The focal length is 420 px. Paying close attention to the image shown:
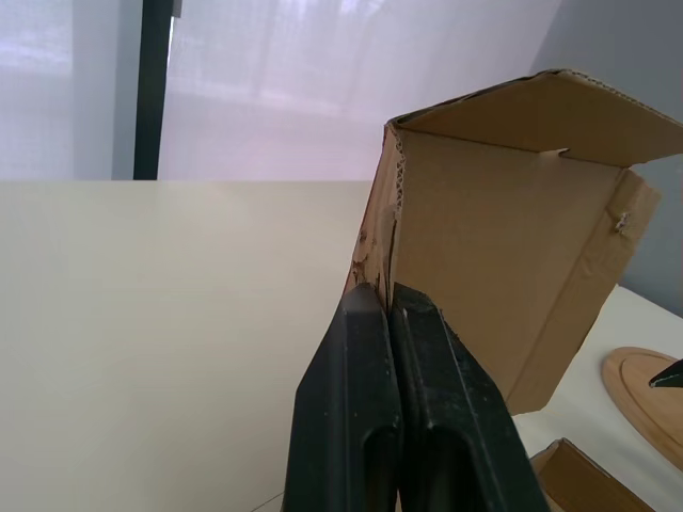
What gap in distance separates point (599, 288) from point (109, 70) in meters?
0.620

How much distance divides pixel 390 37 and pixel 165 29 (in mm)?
381

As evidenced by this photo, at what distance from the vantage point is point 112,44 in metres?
0.544

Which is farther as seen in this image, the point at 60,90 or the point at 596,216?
the point at 60,90

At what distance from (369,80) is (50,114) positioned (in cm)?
50.7

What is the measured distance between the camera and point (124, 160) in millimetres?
635

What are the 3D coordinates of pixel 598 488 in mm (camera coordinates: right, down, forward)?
(137, 124, 222)

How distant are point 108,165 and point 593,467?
2.220 feet

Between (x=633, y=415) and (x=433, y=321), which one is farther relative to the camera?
(x=633, y=415)

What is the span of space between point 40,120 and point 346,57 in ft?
1.557

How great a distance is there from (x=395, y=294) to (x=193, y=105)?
2.201 feet

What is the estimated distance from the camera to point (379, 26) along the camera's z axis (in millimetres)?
732

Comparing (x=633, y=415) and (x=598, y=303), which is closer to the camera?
(x=598, y=303)

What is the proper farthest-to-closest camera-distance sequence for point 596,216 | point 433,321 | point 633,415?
point 633,415 > point 596,216 > point 433,321

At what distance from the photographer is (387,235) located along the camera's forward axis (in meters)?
0.085

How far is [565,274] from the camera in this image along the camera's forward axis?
22.3 cm

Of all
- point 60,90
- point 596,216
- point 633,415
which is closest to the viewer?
point 596,216

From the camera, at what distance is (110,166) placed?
2.057 ft

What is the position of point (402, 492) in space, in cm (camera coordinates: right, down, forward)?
(0.9, 3.5, 6.1)

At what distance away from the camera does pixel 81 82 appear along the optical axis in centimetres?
54.6

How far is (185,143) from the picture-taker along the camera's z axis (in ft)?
2.234

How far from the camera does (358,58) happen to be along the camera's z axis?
742mm

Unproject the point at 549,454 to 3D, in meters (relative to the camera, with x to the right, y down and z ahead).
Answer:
(0.118, 0.114, 0.237)
